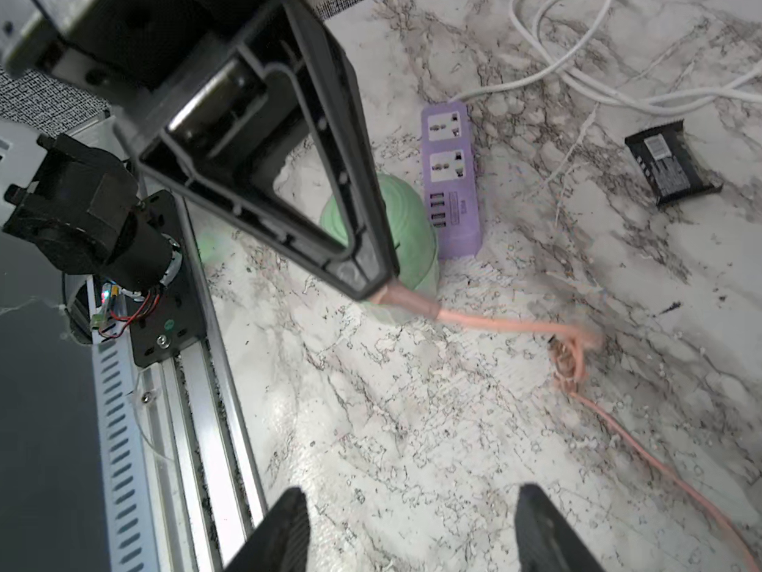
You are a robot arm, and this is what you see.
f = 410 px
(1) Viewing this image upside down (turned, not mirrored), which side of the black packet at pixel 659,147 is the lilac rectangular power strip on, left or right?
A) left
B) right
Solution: B) right
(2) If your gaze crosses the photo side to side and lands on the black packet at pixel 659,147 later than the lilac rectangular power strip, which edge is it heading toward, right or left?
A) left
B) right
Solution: B) right
